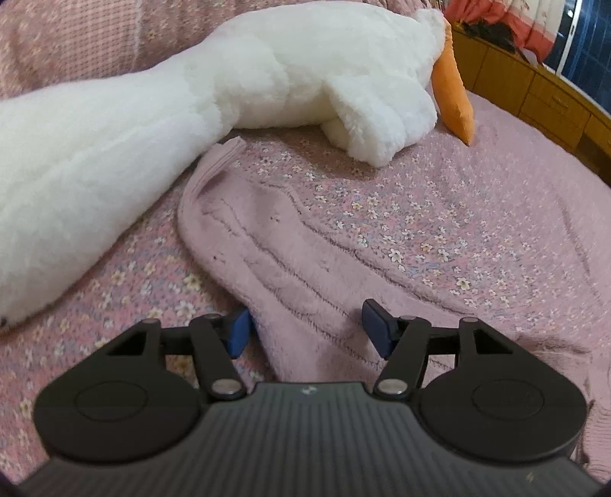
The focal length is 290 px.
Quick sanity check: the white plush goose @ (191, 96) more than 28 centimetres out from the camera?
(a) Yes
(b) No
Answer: b
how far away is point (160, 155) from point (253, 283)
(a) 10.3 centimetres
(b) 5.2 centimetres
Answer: a
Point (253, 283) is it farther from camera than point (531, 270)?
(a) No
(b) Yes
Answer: a
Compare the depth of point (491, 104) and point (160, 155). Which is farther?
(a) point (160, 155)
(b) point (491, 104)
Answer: b
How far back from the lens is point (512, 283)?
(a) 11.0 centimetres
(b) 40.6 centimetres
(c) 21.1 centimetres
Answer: c
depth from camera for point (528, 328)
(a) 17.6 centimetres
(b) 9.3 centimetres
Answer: a
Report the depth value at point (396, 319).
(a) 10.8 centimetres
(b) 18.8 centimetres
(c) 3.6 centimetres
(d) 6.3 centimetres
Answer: a
